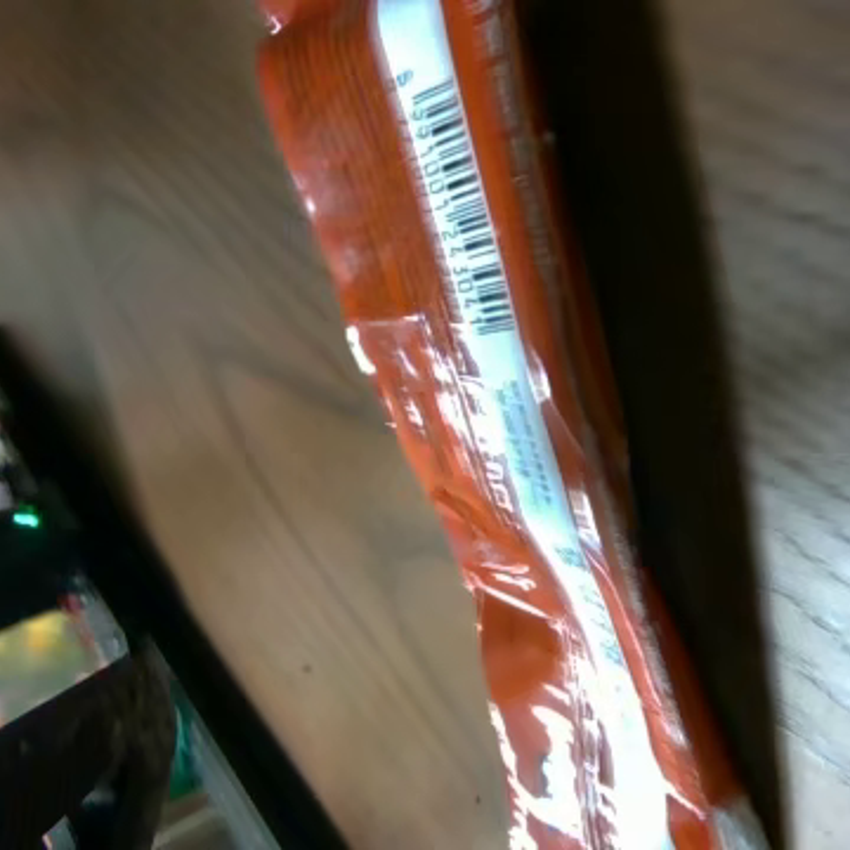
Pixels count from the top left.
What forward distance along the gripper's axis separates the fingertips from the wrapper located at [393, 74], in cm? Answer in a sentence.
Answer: The forward offset of the wrapper located at [393, 74] from the gripper's fingertips along the gripper's axis is 3.7 centimeters.
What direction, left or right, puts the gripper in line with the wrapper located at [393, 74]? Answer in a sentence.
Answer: Compared with the jaws, the wrapper located at [393, 74] is off to the left.
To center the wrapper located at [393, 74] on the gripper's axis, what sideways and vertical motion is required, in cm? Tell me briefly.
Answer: You'd move 1.9 centimeters left and 7.1 centimeters up.
